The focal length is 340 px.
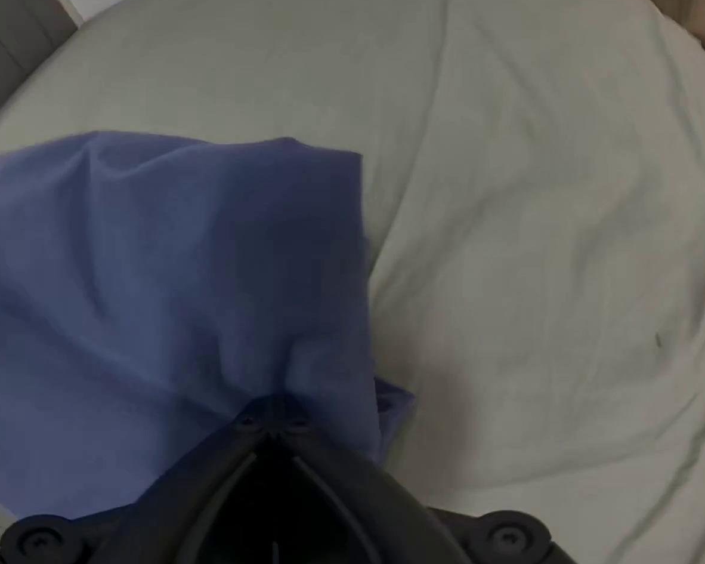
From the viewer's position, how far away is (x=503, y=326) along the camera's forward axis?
0.113m

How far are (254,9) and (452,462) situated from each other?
384 millimetres

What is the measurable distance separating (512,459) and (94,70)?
529 millimetres

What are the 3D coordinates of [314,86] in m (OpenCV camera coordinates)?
(-0.018, -0.116, 0.180)

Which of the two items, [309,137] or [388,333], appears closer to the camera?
[388,333]

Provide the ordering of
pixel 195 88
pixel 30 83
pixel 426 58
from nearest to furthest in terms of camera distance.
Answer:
pixel 426 58 → pixel 195 88 → pixel 30 83

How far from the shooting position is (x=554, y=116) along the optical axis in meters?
0.152

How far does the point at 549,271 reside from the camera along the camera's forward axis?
0.119m

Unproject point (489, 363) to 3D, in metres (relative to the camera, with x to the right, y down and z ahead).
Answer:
(0.047, 0.027, 0.109)

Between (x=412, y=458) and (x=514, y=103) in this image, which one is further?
(x=514, y=103)

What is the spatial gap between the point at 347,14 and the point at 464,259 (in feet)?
0.760

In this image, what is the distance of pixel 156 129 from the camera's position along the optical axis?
187mm

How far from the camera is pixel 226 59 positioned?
213 mm

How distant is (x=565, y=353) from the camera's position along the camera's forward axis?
107mm

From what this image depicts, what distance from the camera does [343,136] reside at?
0.158 meters

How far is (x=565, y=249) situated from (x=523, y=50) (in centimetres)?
15.4

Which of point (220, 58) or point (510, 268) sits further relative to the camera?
point (220, 58)

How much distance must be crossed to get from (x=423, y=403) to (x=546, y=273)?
0.066 meters

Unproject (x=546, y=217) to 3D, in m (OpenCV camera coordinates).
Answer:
(0.082, -0.025, 0.129)

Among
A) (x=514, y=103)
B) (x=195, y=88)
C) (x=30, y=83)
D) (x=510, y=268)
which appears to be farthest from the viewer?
(x=30, y=83)

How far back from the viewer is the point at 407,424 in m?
0.105

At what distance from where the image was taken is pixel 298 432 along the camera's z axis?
8.4 cm

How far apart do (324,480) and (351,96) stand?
17.8cm
